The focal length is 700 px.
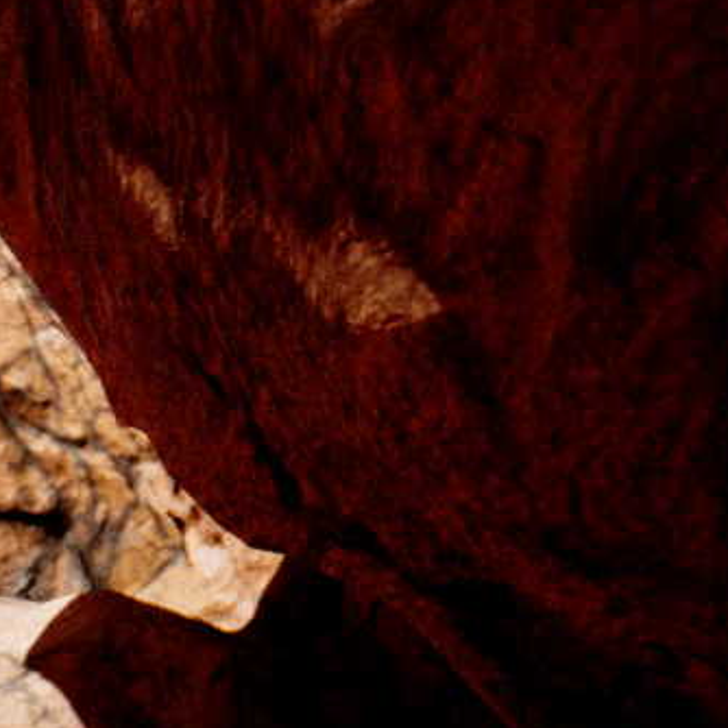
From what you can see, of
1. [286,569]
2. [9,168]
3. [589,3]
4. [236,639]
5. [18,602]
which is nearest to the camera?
[589,3]

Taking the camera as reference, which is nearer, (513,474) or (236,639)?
(513,474)

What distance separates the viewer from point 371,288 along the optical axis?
350 centimetres

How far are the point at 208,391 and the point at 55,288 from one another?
324 cm

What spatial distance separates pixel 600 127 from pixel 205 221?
8.86 ft

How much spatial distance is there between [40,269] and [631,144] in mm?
6843

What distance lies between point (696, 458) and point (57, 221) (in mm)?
6089

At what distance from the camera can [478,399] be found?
11.5ft

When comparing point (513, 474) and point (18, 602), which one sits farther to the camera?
point (18, 602)

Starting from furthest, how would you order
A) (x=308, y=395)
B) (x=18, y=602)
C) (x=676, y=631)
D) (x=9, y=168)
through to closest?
(x=18, y=602), (x=9, y=168), (x=308, y=395), (x=676, y=631)

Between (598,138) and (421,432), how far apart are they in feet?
5.90

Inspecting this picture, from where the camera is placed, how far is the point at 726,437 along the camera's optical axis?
2.99 metres

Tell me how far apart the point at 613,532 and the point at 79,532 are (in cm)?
2529

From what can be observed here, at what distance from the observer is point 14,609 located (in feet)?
55.7

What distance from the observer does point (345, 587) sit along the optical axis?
26116 millimetres

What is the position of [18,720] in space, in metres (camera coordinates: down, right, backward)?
(4.58, -4.45, -9.85)

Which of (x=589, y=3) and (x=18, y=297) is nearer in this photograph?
(x=589, y=3)

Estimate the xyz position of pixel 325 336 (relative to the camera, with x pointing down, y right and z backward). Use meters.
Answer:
(-0.16, -0.20, -3.80)

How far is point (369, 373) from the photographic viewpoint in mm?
3688

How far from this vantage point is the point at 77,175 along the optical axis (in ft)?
19.7

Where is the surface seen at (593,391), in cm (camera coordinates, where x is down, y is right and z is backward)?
(12, 107, -319)

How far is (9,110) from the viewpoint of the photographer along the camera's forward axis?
6.76m

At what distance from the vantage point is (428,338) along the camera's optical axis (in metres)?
3.43
